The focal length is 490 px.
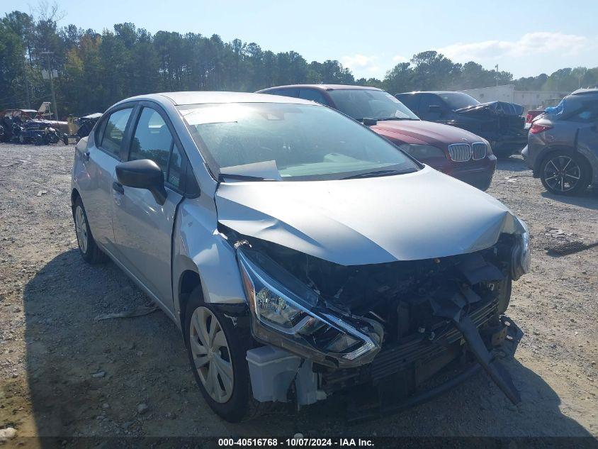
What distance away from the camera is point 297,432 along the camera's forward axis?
99.2 inches

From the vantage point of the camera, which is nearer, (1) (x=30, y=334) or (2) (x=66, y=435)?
(2) (x=66, y=435)

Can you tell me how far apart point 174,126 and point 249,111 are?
2.01 ft

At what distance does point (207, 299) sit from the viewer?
2.35m

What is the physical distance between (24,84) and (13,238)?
2143 inches

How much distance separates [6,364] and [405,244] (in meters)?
2.73

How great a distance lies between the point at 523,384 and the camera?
9.56 feet

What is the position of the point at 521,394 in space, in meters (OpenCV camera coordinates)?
(1.28, 0.98, 2.81)

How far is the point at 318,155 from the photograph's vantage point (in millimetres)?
3363

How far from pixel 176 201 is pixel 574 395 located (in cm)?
257

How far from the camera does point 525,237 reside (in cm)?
291

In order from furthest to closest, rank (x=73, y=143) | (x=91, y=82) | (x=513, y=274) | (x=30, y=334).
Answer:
1. (x=91, y=82)
2. (x=73, y=143)
3. (x=30, y=334)
4. (x=513, y=274)

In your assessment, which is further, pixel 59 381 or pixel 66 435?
pixel 59 381

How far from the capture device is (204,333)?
2598mm

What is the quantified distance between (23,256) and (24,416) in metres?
3.04

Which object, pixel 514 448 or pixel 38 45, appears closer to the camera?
pixel 514 448

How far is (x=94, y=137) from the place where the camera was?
15.7ft

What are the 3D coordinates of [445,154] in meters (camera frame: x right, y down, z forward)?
(2.00, -0.95, 6.68)

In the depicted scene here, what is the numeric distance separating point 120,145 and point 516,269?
3.12m

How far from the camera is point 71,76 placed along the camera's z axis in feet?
183

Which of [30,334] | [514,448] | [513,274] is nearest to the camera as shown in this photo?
[514,448]

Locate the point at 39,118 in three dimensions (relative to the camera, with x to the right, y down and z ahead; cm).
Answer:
(-1420, -581, 2668)

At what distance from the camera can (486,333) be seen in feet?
8.76
